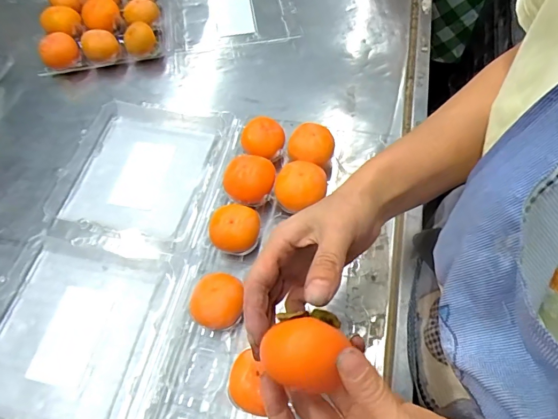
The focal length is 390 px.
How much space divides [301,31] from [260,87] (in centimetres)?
11.9

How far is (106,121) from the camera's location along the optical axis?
552mm

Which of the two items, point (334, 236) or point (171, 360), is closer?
point (334, 236)

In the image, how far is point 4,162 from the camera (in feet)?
1.750

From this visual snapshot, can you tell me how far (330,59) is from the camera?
60.3 centimetres

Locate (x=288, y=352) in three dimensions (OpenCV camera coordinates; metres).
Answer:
(0.006, 0.081, 0.223)

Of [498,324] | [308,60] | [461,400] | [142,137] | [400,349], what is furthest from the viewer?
[308,60]

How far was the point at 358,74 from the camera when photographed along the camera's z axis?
22.96 inches

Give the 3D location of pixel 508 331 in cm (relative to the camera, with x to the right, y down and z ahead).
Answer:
(13.9, 7.4, 23.8)

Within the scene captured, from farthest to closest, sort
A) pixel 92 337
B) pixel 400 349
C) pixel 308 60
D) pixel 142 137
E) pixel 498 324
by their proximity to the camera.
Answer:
pixel 308 60 > pixel 142 137 > pixel 92 337 > pixel 400 349 > pixel 498 324

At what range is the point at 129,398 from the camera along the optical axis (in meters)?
0.389

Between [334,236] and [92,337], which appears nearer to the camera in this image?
[334,236]

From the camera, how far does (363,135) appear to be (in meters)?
0.515

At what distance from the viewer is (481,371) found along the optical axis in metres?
0.234

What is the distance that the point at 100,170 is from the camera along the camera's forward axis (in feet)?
1.722

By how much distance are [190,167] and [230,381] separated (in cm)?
27.6

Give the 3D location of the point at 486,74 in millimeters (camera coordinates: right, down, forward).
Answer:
(182, -119, 345)

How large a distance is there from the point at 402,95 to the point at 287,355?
444 millimetres

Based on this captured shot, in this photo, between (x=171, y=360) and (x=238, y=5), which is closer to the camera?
(x=171, y=360)

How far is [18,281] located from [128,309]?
0.453 feet

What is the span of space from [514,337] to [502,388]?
0.105 feet

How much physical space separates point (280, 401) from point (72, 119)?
0.506 meters

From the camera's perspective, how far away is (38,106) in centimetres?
57.5
